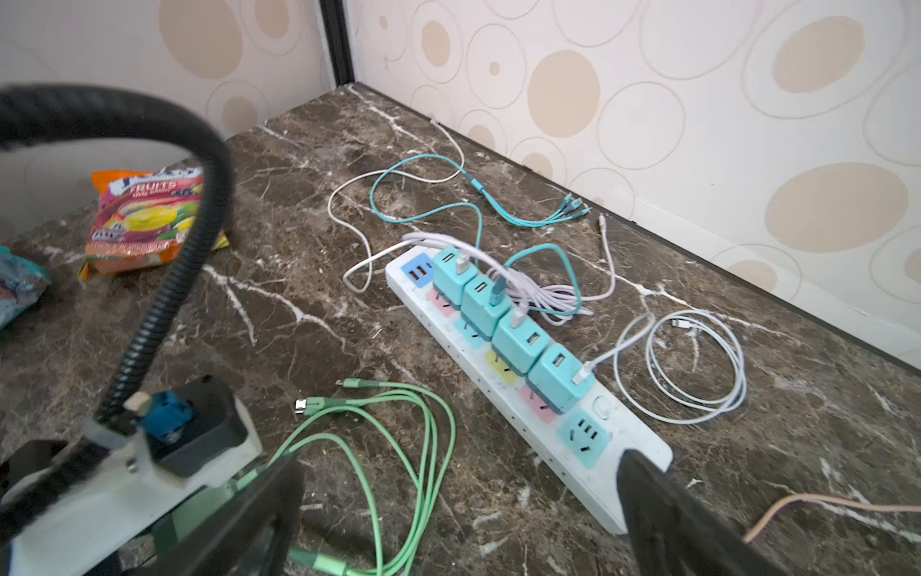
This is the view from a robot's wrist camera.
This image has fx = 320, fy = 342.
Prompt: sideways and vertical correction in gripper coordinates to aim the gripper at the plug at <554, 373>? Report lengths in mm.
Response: Right: 74 mm and down: 79 mm.

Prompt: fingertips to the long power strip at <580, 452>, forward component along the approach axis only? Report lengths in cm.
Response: Roughly 11.1 cm.

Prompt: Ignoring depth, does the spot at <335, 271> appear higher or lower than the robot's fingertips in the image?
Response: Higher.

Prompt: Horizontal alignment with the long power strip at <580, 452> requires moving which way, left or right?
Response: Right.

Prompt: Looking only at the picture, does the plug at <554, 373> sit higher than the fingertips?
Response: Yes.

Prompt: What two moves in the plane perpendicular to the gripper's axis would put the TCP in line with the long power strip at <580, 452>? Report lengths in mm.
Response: Right: 98 mm and down: 141 mm.

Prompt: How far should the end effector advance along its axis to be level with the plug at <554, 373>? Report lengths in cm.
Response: Roughly 12.9 cm.

